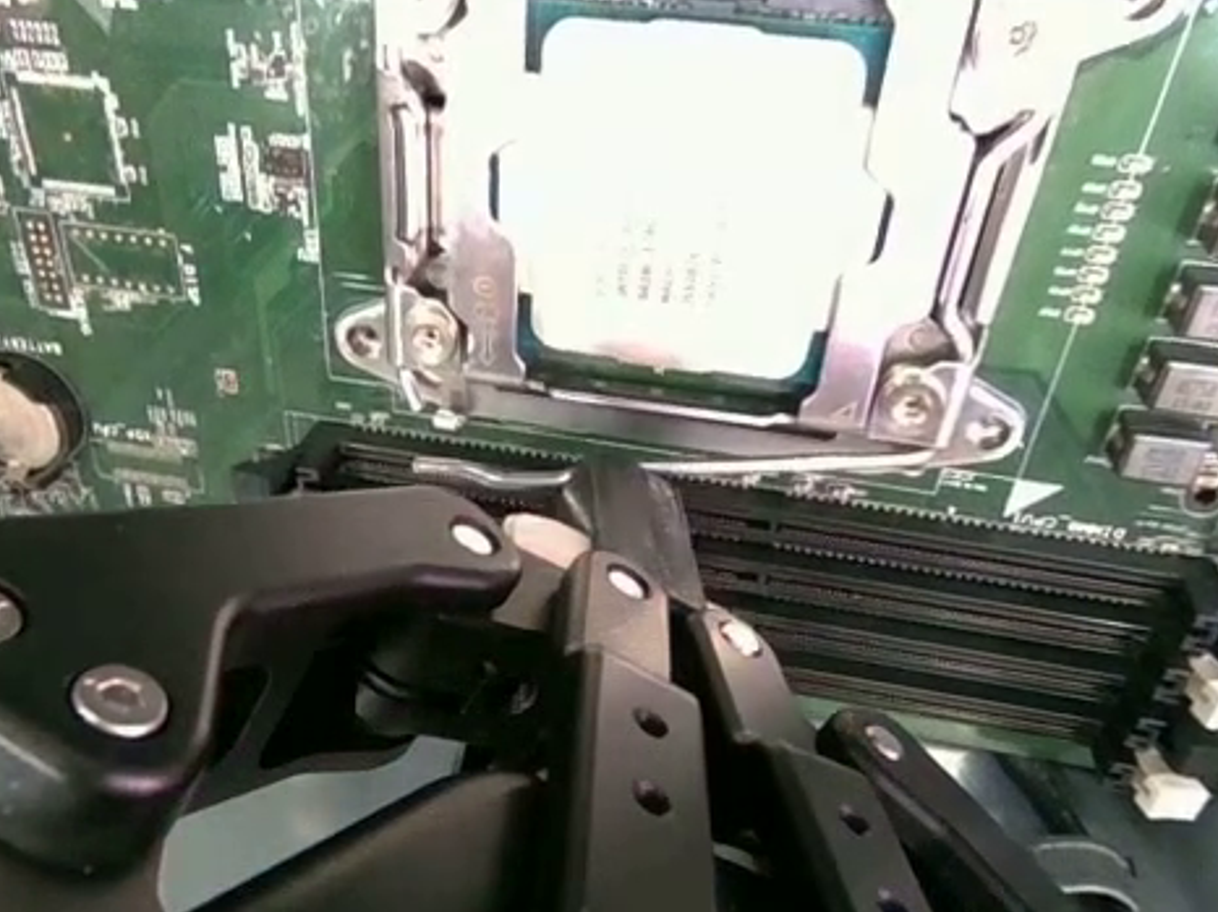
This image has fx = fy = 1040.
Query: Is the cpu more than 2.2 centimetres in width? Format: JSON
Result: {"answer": true}
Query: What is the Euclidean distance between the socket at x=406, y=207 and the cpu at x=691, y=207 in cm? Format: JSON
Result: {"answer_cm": 4.0}
